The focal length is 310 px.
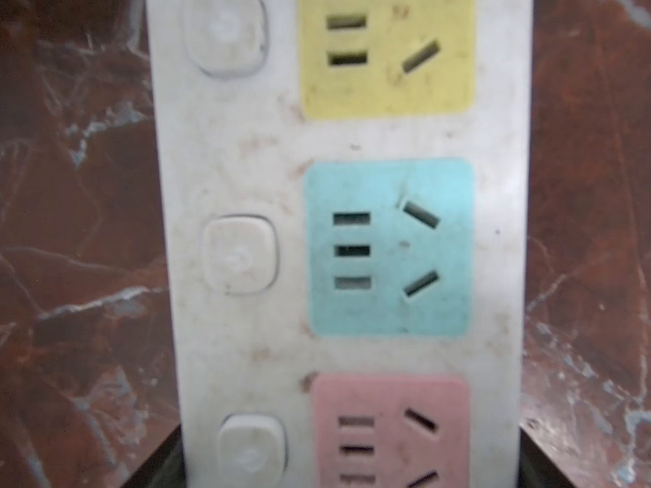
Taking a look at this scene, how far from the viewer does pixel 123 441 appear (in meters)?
0.12

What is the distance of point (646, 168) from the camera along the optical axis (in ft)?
0.26

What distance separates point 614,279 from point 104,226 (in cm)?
16.0

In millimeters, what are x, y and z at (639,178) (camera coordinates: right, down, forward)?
(88, -17, 80)

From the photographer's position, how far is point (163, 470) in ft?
0.21

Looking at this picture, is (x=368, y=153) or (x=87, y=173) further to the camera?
(x=87, y=173)

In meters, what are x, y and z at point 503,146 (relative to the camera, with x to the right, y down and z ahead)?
(0.034, -0.018, 0.058)

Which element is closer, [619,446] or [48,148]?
[619,446]

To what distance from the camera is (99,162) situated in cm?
11.1

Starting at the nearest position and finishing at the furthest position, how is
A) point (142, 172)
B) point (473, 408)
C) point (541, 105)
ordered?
point (473, 408) → point (541, 105) → point (142, 172)

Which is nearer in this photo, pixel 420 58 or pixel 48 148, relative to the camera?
pixel 420 58

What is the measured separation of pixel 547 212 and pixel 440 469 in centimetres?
7.0

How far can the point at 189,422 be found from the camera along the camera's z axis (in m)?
0.07

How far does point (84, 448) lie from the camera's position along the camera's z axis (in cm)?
12.3

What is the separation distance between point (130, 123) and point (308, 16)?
0.243 ft

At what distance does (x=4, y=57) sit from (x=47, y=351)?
0.09 meters

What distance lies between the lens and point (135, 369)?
0.379 feet

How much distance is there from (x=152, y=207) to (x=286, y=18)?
2.86 inches

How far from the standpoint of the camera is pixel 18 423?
0.416 ft

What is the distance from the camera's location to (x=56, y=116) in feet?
0.37

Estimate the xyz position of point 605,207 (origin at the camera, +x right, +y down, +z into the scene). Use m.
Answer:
(0.080, -0.010, 0.082)

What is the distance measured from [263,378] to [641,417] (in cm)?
11.1

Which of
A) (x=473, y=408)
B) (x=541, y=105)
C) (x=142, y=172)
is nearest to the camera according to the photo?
(x=473, y=408)
